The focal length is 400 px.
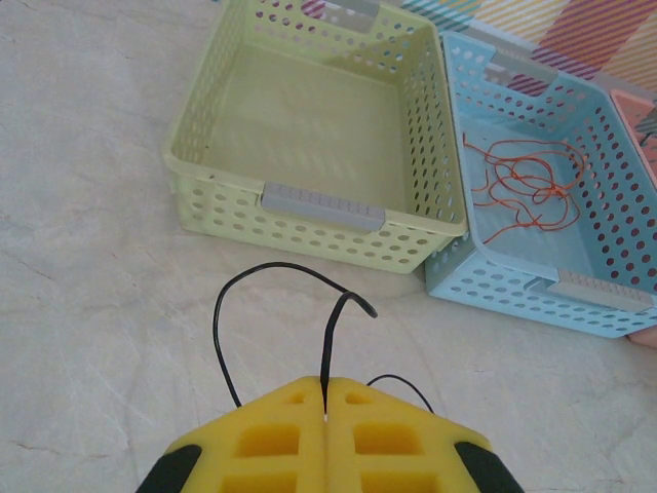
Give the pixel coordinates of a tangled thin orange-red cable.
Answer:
(529, 190)

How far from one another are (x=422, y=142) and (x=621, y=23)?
30.0 centimetres

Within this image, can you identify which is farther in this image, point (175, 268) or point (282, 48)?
point (282, 48)

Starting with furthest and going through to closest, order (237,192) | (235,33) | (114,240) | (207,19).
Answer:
1. (207,19)
2. (235,33)
3. (114,240)
4. (237,192)

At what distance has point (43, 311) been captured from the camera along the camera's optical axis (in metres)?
0.25

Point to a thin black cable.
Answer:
[275,265]

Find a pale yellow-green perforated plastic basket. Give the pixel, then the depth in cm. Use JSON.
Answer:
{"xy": [309, 231], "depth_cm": 29.2}

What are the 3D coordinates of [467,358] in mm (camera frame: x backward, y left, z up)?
(-315, -114, -87)

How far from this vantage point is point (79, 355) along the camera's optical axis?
24.4 cm

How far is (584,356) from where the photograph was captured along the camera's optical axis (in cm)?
34.7

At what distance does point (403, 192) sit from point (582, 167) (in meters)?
0.23

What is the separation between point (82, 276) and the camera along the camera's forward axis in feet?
0.89

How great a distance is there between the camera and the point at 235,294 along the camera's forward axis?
11.53 inches

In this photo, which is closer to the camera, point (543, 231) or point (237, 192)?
point (237, 192)

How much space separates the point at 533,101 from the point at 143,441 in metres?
0.51

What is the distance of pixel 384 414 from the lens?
2.86 inches

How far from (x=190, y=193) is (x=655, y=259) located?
1.282 feet

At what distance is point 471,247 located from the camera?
27.2 centimetres

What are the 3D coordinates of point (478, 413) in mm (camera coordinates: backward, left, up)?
(-294, -115, -121)

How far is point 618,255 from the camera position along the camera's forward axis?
1.258 feet
